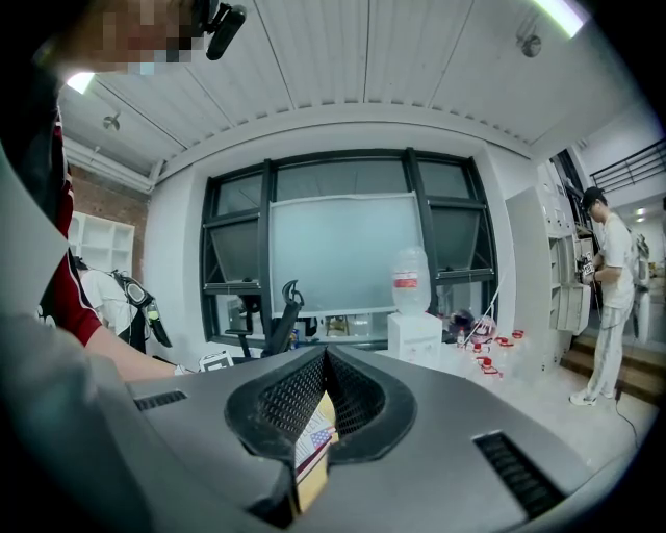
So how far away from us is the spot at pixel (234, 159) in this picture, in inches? 57.9 inches
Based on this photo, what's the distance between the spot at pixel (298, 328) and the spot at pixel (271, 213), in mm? 1282 millimetres
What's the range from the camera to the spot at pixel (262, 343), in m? 1.599 metres
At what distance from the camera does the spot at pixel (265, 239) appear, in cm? 154.9 centimetres
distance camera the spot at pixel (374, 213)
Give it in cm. 153.5 centimetres
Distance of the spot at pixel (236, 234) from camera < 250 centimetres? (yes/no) yes
